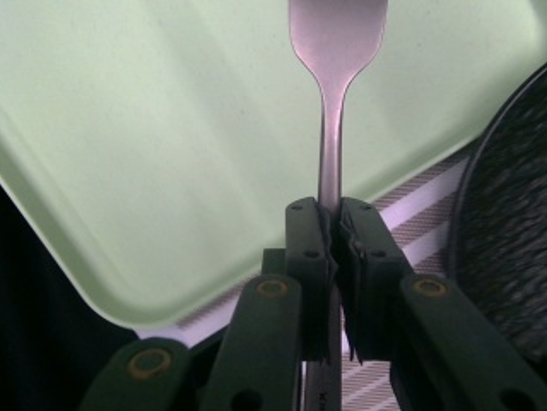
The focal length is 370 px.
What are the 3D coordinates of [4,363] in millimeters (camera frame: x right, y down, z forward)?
(-157, 92, 225)

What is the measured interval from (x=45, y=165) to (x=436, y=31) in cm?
20.8

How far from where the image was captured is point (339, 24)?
90 mm

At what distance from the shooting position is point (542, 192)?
0.557 ft

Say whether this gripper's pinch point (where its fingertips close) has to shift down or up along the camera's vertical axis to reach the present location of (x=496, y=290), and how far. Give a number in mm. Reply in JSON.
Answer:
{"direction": "down", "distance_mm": 35}

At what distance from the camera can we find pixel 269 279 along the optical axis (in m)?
0.074

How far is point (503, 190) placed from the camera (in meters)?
0.167

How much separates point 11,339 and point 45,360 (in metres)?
0.022

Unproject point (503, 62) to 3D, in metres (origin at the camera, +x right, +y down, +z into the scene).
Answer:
(0.113, -0.070, 0.174)

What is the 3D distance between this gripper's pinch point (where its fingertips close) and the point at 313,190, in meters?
0.080

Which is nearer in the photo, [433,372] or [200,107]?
[433,372]

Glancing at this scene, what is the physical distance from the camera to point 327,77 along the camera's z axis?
9.1 centimetres

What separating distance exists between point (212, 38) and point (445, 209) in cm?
14.5

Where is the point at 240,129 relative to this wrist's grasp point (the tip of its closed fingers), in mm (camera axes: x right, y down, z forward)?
(-32, -45, 77)

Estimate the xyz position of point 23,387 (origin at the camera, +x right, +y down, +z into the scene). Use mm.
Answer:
(-147, 108, 227)

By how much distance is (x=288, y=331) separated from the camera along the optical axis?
2.33 inches

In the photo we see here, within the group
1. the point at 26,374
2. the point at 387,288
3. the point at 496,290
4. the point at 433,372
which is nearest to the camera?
the point at 433,372

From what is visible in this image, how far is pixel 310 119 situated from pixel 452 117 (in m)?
0.071

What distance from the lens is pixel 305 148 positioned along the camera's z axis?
0.187m

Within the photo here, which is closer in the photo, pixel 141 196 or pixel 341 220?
pixel 341 220

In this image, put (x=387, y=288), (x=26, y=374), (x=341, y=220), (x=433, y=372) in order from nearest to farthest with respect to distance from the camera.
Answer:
(x=433, y=372), (x=387, y=288), (x=341, y=220), (x=26, y=374)

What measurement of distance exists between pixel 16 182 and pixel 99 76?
68mm

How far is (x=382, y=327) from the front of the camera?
7.6 cm

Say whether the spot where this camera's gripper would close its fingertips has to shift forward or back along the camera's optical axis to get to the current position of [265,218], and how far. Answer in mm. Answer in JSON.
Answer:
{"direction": "forward", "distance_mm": 82}

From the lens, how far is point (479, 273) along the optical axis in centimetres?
17.2

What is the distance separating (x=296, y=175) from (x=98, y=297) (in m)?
0.119
